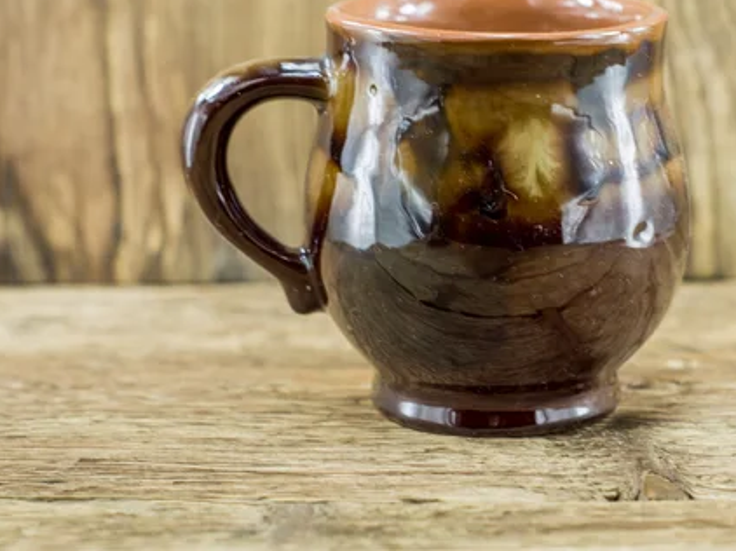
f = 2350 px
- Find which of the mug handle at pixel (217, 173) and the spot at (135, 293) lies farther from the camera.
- The spot at (135, 293)
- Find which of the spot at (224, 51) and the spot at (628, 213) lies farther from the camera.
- The spot at (224, 51)
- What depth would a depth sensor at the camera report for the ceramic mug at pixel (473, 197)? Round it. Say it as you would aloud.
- Twenty inches
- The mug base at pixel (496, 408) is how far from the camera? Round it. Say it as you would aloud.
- Twenty-one inches
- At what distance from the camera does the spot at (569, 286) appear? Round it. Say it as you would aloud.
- Twenty-one inches
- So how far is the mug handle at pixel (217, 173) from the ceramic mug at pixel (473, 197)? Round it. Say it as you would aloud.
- Three inches
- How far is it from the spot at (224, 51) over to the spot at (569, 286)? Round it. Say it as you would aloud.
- Seven inches
